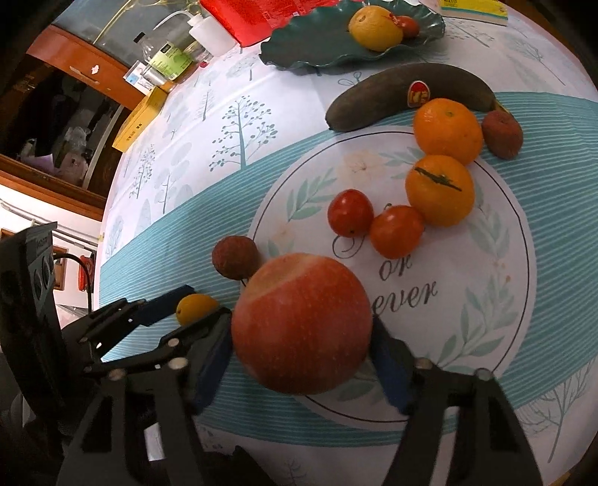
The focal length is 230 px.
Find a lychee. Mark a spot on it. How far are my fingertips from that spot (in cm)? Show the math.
Where the fingertips would meet: at (301, 320), depth ~ 12.9 cm
Lychee: at (235, 257), depth ~ 14.5 cm
Ahead = object depth - fingertip depth = 14.5 - 12.9 = 1.6 cm
Right of the fingertips ~ -4.3 cm
Down from the fingertips ~ -3.6 cm
Distance = sqrt(ahead**2 + right**2 + down**2) = sqrt(1.6**2 + (-4.3)**2 + (-3.6)**2) = 5.8 cm
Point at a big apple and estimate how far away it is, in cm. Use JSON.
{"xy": [301, 323], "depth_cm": 8.0}
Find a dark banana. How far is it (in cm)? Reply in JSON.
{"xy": [404, 92], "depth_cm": 11.7}
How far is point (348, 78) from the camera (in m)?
0.168
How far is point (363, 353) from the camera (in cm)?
9.1
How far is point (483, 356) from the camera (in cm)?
8.9
